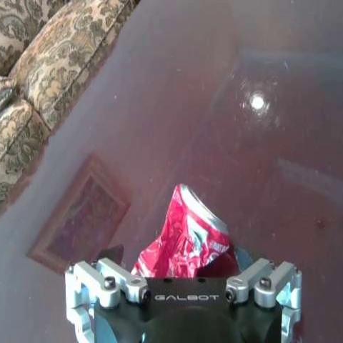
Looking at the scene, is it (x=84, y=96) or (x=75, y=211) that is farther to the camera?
(x=84, y=96)

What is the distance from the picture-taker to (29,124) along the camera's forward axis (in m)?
0.819

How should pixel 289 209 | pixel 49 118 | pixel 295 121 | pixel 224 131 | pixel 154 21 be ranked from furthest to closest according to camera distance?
pixel 49 118
pixel 154 21
pixel 224 131
pixel 295 121
pixel 289 209

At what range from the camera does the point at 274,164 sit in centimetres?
26.0

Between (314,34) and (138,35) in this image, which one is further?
(138,35)

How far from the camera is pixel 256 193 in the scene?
25.6 cm

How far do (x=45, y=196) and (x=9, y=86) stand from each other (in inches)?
26.79

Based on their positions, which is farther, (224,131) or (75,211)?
(75,211)

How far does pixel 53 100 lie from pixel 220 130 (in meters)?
0.751

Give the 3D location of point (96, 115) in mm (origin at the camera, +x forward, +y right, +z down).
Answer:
(494, -160, -89)

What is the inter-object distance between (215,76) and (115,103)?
0.214 m

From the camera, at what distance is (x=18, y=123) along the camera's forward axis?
2.656ft

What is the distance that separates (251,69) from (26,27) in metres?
1.335

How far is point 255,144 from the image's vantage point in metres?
0.283

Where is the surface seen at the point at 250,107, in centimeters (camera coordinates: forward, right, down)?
(31.0, 10.5, -6.4)

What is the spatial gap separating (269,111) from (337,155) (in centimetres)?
8.6

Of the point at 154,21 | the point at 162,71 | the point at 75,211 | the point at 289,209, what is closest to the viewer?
the point at 289,209

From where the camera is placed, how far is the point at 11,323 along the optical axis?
1.126 ft

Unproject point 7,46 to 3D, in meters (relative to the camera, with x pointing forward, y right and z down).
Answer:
(1.186, -0.853, -0.486)

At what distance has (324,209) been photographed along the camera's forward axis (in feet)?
0.714

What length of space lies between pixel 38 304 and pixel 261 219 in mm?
326

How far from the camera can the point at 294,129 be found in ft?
0.877

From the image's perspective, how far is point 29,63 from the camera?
1051 millimetres
